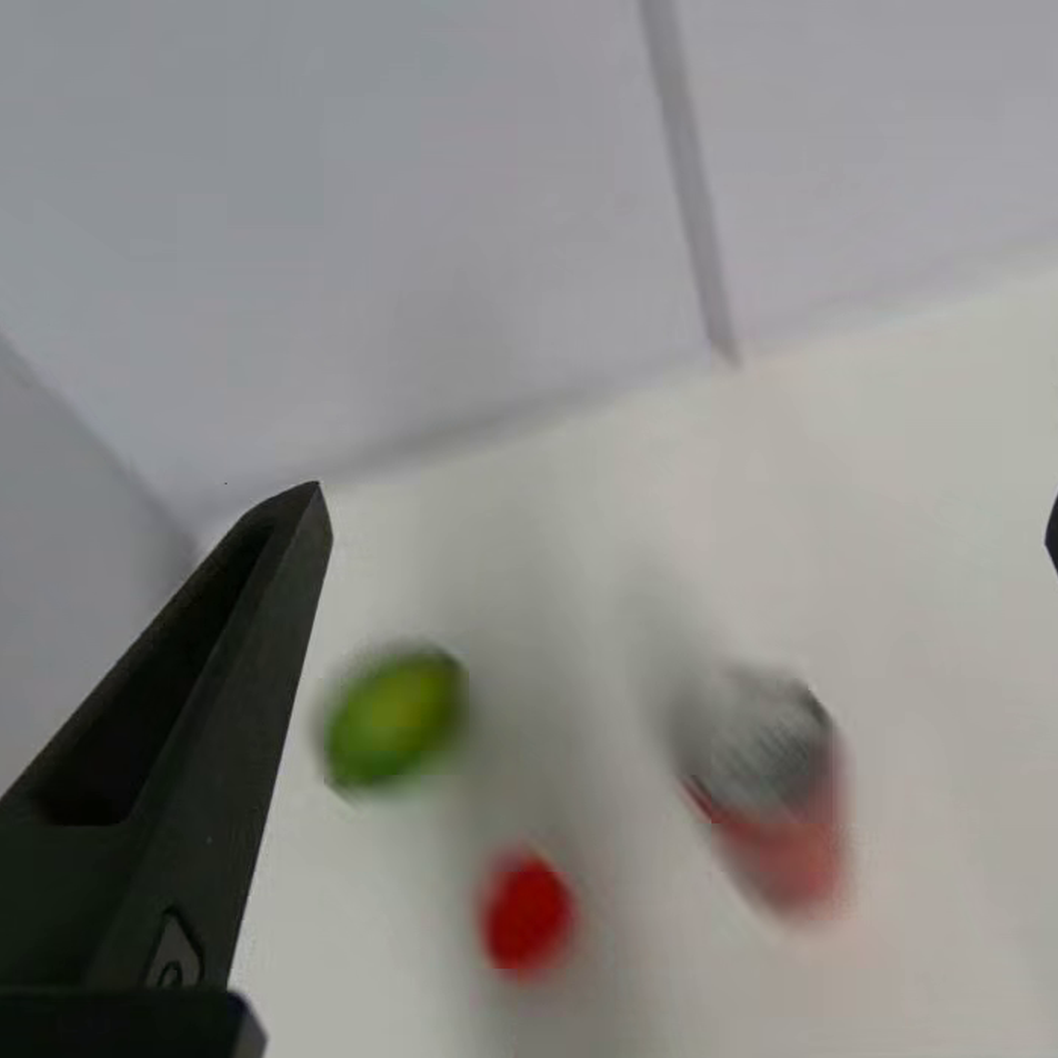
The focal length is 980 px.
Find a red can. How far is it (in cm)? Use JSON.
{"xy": [775, 795], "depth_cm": 35.1}
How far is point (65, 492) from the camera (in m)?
0.560
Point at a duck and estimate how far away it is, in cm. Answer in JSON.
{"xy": [527, 913], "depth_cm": 47.0}
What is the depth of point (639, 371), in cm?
66.1
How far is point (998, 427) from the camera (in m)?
0.583
